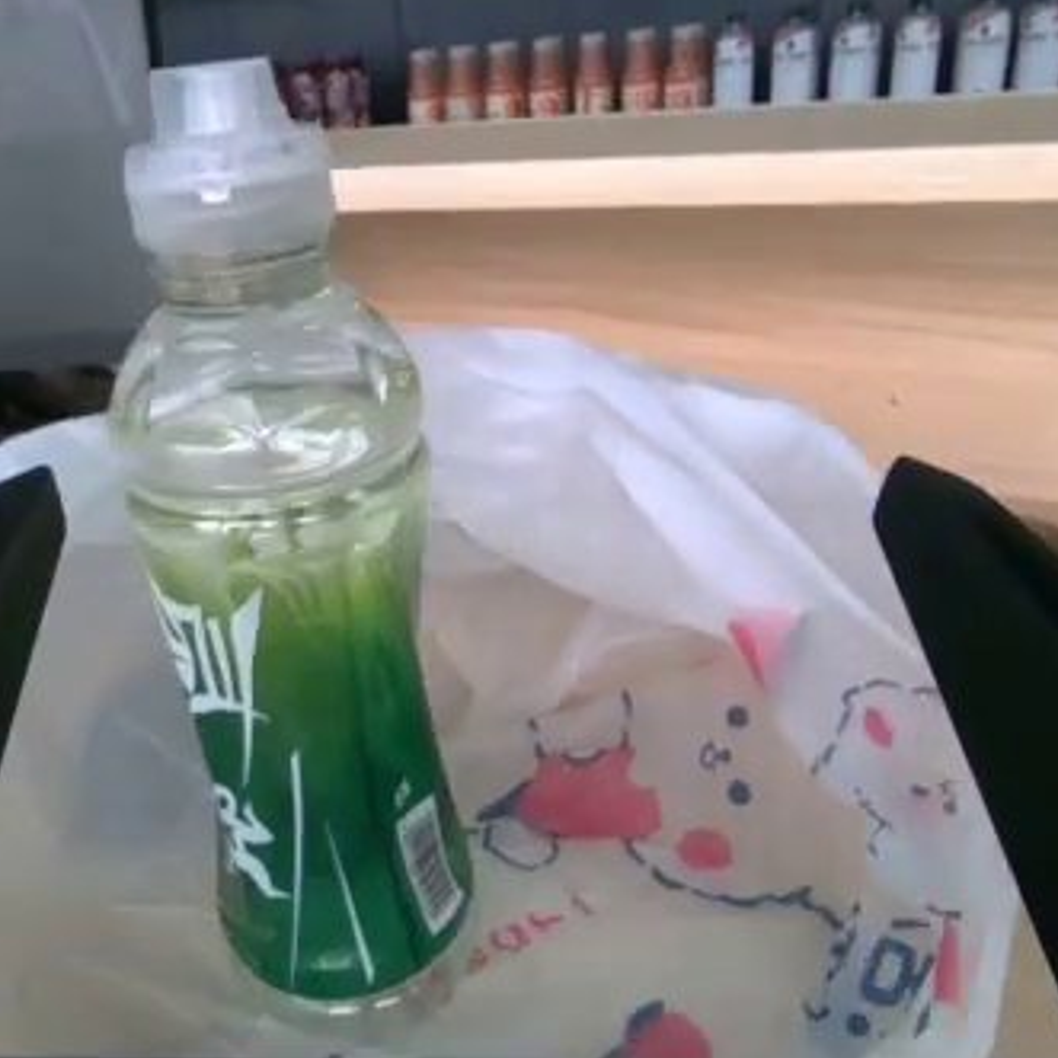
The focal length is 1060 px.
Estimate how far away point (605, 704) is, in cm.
35.5
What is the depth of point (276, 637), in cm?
22.2
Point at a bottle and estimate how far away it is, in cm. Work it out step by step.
Position in the image: (286, 605)
Edges: (144, 558), (423, 523)
Apparent span = √((423 − 144)² + (558 − 523)²) = 281 px
Real span ≈ 6.0 cm
Depth = focal length × real span / apparent span = 1060 × 6.0 / 281 = 22.6 cm
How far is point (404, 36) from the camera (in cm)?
177.8
